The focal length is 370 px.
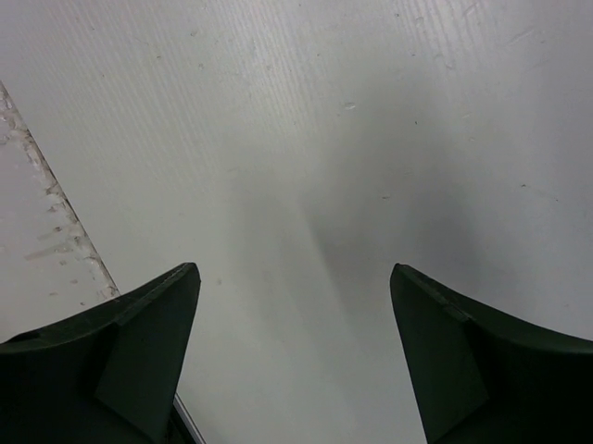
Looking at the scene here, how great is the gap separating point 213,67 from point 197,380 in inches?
9.62

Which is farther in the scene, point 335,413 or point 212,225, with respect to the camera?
point 335,413

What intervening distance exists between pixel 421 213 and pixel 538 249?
0.06 m

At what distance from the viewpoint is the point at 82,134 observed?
24.1cm

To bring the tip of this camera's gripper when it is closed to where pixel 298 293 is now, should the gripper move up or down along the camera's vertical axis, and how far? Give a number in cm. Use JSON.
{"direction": "down", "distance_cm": 2.8}

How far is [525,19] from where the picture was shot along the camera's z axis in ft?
0.52

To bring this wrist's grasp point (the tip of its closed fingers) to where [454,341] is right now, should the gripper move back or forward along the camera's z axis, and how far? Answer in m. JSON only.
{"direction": "back", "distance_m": 0.061}

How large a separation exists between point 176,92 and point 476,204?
0.589 ft

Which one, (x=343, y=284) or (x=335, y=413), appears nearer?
(x=343, y=284)

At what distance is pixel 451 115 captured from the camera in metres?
0.18

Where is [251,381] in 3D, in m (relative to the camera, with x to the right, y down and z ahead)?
(-0.033, 0.127, 0.287)

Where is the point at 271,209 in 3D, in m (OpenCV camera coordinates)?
(-0.014, -0.007, 0.225)

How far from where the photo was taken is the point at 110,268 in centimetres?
28.1

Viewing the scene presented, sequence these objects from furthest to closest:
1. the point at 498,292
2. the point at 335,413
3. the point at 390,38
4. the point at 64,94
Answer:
the point at 335,413, the point at 64,94, the point at 498,292, the point at 390,38

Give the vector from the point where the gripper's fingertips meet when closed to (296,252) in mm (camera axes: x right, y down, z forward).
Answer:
(2, -1, 83)

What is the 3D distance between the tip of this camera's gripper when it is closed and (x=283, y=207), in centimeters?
7.9

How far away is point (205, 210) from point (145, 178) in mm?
46

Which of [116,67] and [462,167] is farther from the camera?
[116,67]

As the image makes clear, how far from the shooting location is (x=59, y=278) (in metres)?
0.30

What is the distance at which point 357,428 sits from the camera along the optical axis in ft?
0.90

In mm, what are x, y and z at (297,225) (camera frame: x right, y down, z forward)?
(3, 3, 224)

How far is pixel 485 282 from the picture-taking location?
0.677 feet

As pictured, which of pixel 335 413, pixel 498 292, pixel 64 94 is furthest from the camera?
pixel 335 413

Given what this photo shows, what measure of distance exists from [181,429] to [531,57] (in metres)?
0.38

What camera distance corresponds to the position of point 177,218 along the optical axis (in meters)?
0.25

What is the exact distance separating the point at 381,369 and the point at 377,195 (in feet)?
0.41

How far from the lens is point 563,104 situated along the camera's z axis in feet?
0.54
